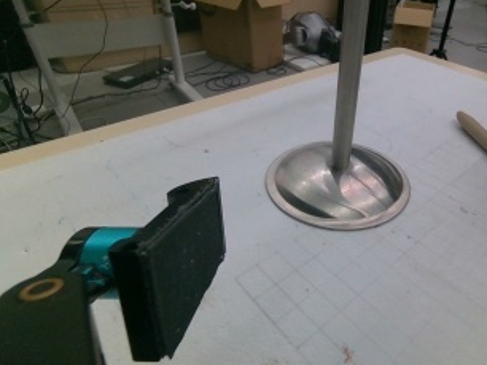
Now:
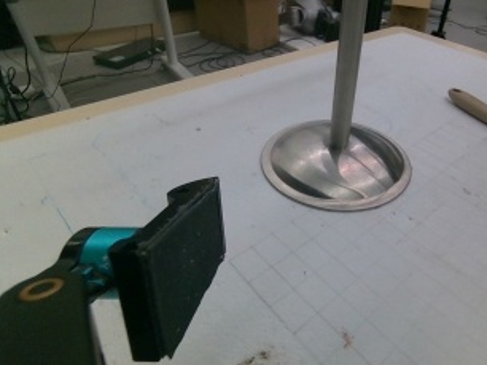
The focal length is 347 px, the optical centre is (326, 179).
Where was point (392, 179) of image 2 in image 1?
[391, 198]
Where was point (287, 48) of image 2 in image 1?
[291, 67]
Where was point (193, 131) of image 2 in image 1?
[201, 153]
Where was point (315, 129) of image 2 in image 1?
[318, 150]
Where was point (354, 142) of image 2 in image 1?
[355, 163]
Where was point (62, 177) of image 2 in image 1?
[78, 198]
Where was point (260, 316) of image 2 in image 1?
[264, 332]
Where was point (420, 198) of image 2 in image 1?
[419, 217]
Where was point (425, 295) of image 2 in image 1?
[423, 312]
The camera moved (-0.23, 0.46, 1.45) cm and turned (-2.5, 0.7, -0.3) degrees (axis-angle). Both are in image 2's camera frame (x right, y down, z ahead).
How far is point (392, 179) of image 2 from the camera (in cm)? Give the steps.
Match in image 1: (391, 198)
Lens distortion: small
With the camera's turn undone = (391, 198) rotated by (2.5, -0.7, 0.3) degrees = (386, 183)
Parallax in x = 386 - 392 = -6 px, too small to triangulate
Depth by eye ~ 32.9 cm
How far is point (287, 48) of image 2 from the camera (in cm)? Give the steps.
Match in image 1: (291, 67)
Lens distortion: small
With the camera's turn undone = (291, 67) rotated by (2.5, -0.7, 0.3) degrees = (287, 50)
Parallax in y = 50 - 48 = 2 px, too small to triangulate
Depth by eye ~ 224.5 cm
